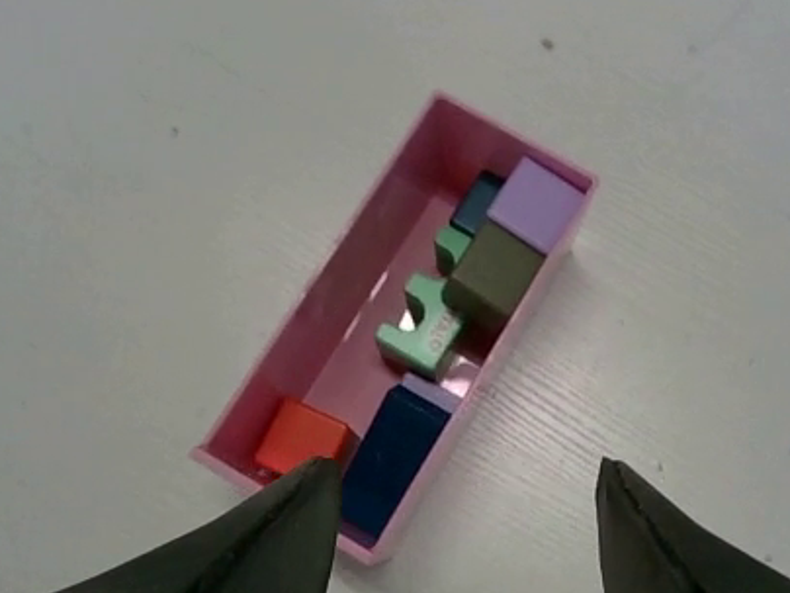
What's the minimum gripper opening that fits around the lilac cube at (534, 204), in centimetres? 2.8 centimetres
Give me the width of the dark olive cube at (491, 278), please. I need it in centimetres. 2.8 centimetres
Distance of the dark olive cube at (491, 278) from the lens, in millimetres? 292 millimetres
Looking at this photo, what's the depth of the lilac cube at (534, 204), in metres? 0.297 metres
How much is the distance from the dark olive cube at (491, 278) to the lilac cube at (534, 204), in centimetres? 3.4 centimetres
